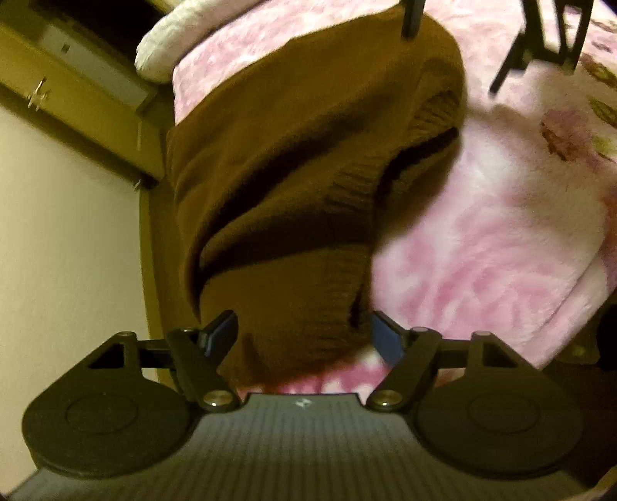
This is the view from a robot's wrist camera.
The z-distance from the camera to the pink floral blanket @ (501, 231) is 13 centimeters.
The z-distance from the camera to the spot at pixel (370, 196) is 15 centimeters.
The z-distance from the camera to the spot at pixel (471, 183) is 15 centimeters.
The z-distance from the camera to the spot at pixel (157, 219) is 120 centimeters.
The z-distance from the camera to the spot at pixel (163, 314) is 98 centimeters.
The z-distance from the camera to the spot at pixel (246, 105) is 27 centimeters.
